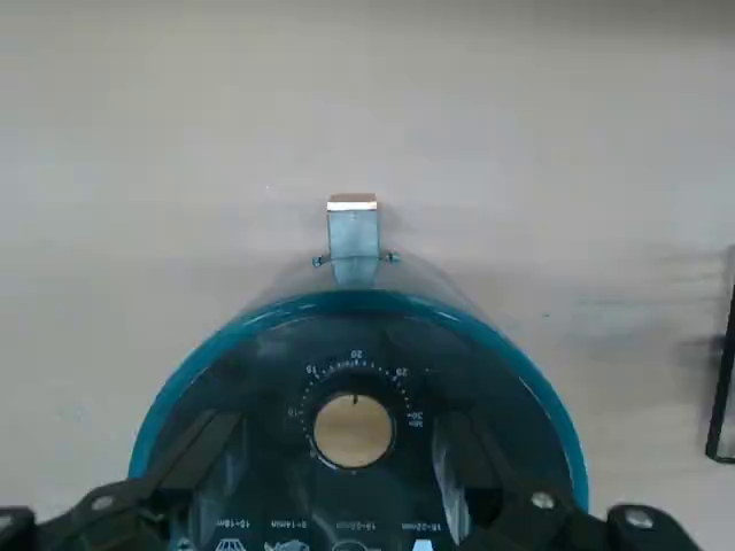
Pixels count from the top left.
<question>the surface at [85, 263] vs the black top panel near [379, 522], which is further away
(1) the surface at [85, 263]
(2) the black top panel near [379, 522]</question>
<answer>(1)</answer>
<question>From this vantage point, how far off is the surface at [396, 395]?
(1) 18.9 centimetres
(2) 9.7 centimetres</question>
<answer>(1)</answer>
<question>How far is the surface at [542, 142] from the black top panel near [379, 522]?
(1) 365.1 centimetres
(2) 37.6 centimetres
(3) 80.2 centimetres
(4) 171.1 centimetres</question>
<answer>(2)</answer>
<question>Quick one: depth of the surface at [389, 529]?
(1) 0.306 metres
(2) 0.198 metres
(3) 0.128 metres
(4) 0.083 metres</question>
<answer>(2)</answer>
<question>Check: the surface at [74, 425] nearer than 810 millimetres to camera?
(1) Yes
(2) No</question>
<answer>(1)</answer>
